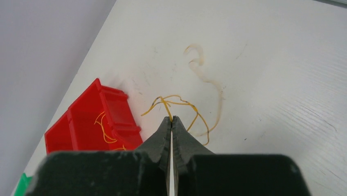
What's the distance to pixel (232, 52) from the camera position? 0.31 meters
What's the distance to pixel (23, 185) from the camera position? 0.48 meters
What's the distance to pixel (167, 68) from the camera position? 0.38 meters
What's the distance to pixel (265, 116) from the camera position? 0.26 meters
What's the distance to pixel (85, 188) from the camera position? 0.03 meters
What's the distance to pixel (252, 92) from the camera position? 0.28 meters
